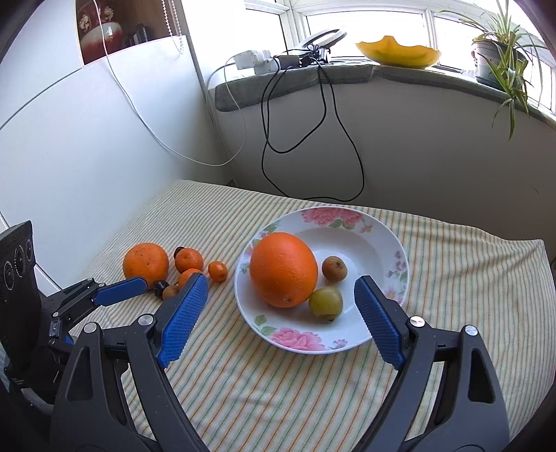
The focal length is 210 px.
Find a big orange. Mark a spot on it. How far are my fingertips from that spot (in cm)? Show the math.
Where the fingertips would meet: at (280, 278), depth ≈ 12.9 cm
Big orange: at (282, 266), depth ≈ 17.3 cm
Forward = object depth − fingertip depth = 17.3 − 12.9 = 4.4 cm
Right of the fingertips ≈ 0.2 cm
Down from the fingertips ≈ 0.2 cm
Total distance = √(forward² + right² + down²) = √(4.4² + 0.2² + 0.2²) = 4.4 cm
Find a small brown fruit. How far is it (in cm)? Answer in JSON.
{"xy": [334, 270], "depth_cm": 20.6}
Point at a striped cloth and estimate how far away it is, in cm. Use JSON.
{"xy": [247, 394], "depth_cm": 14.3}
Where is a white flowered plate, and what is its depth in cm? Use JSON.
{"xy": [350, 234], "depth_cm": 24.5}
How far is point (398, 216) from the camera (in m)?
0.27
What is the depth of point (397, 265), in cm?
18.7
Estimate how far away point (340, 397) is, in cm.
12.9
